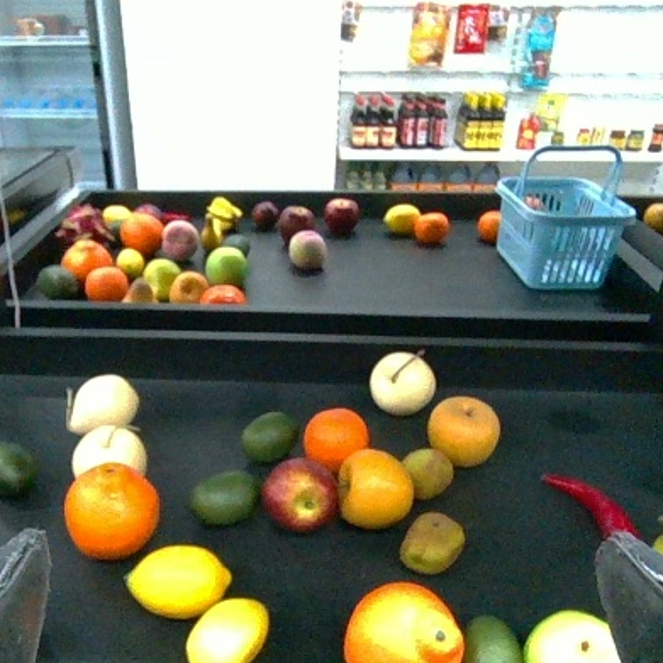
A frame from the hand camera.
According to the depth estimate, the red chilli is 76.8 centimetres from the camera.
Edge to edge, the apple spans 8.1 centimetres.
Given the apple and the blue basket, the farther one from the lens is the blue basket.
